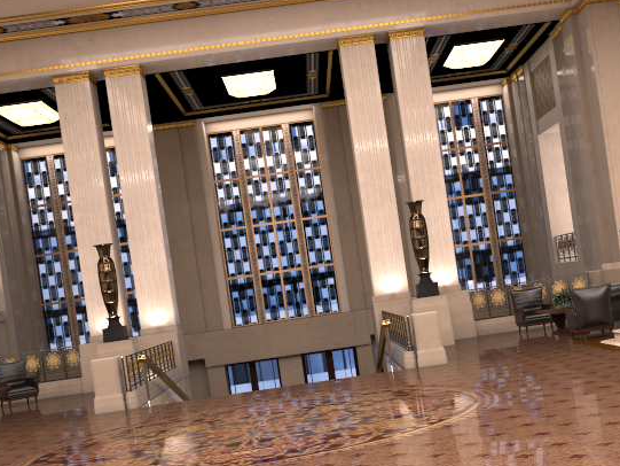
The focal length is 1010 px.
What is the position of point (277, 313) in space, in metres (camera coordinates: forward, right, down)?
(27.74, -0.88, 2.23)

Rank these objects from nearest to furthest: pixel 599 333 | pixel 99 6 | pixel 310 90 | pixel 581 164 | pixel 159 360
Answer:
pixel 599 333, pixel 159 360, pixel 99 6, pixel 581 164, pixel 310 90

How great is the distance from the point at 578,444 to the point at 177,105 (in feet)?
65.3

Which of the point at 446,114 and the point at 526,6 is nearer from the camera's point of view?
the point at 526,6

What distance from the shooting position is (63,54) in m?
20.6

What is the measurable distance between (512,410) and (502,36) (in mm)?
15385

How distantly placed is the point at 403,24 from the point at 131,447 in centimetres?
1241

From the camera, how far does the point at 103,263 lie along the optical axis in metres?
19.1

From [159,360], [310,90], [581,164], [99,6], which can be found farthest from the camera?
[310,90]

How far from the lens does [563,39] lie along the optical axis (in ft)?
70.2

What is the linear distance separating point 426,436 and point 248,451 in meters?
1.72

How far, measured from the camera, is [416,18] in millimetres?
20556

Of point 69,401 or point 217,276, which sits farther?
point 217,276

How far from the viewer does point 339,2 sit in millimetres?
20593

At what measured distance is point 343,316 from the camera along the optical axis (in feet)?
87.7

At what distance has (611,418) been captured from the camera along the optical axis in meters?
7.98

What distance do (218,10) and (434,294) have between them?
7154 mm

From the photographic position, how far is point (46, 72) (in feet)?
67.4

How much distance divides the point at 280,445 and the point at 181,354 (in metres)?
11.4

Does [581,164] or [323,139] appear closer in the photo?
[581,164]

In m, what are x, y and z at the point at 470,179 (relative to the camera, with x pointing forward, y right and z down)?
(27.94, 4.45, -1.47)

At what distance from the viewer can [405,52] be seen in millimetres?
20700

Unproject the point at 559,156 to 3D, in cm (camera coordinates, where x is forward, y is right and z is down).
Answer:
(2536, 630, -192)
